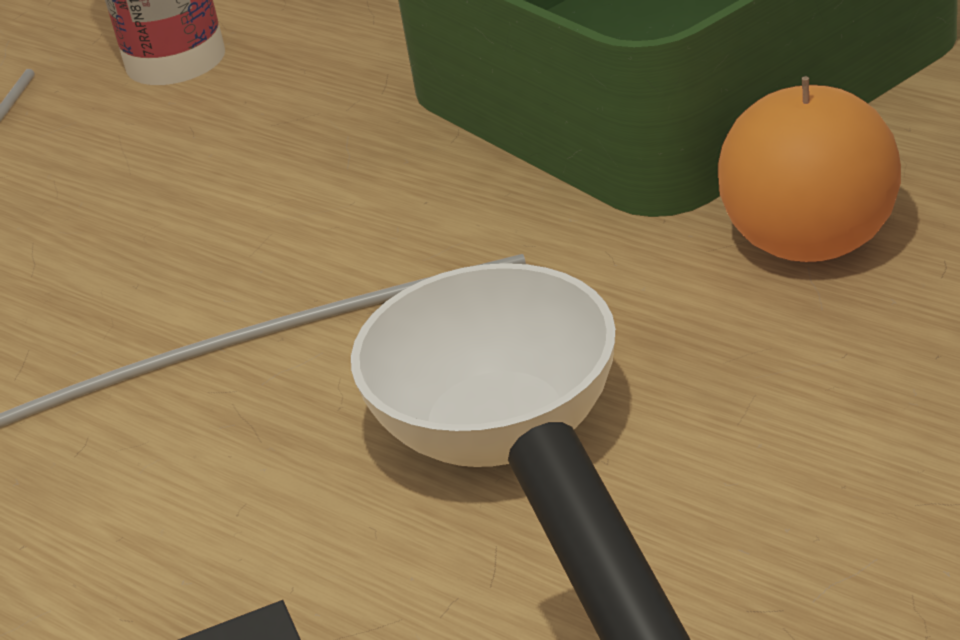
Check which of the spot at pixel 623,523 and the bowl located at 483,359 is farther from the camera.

the bowl located at 483,359

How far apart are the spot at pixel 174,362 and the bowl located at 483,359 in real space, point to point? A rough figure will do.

12 centimeters

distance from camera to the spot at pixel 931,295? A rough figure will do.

67 centimeters

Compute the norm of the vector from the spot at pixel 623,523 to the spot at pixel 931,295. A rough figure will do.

22 centimeters

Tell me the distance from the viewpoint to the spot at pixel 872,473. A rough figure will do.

60 centimeters

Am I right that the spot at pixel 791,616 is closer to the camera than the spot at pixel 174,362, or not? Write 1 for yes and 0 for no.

1

